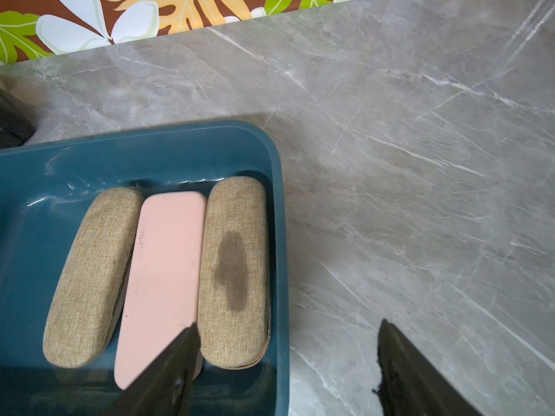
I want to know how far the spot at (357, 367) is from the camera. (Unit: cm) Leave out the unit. 20.2
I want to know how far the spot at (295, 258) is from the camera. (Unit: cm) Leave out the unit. 24.0
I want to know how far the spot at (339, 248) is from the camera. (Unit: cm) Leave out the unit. 23.7
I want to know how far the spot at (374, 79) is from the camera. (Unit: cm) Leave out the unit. 29.5
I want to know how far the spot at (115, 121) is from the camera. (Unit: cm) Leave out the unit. 33.9
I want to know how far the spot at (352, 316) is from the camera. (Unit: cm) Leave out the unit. 21.5
